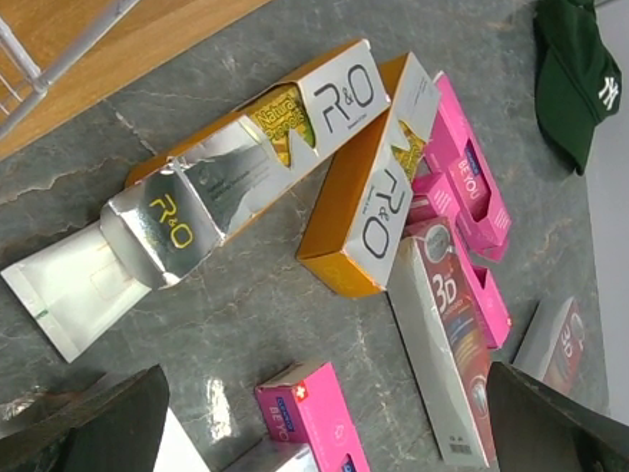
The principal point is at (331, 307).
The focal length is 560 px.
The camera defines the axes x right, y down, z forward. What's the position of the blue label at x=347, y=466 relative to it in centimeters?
(0.9, 9.6, 34.0)
